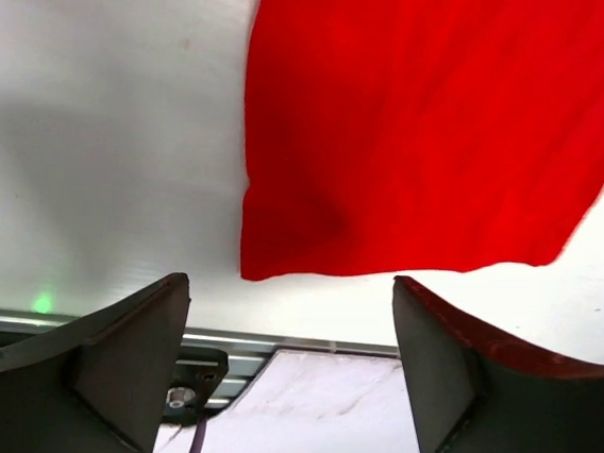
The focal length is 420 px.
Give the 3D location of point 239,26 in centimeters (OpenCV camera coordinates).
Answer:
(-1.7, -5.6, 11.7)

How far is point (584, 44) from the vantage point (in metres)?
0.137

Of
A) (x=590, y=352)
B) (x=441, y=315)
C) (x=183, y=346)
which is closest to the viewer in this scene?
(x=441, y=315)

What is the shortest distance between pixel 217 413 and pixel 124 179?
8.23 inches

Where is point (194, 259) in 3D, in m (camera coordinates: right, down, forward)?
(-0.047, 0.015, 0.182)

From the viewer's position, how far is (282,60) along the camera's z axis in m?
0.126

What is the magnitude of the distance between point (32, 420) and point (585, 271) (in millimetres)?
280

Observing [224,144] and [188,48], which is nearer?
[188,48]

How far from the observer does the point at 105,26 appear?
11.1 centimetres

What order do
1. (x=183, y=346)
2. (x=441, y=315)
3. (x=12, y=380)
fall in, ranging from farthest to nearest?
(x=183, y=346) > (x=441, y=315) > (x=12, y=380)

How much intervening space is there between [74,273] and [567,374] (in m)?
0.177

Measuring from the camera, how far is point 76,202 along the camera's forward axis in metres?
0.149

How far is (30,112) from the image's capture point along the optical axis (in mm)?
124

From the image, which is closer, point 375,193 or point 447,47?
point 447,47

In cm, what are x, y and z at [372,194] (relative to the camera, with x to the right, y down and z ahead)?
(2.9, -1.3, 17.1)

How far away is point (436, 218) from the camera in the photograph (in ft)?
0.617

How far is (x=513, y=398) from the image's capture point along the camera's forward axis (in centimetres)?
6.1

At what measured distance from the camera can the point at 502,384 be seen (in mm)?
64

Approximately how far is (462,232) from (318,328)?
0.096 m

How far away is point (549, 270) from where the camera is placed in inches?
9.42

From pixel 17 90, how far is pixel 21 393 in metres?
0.093

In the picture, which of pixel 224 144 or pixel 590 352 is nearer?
pixel 224 144
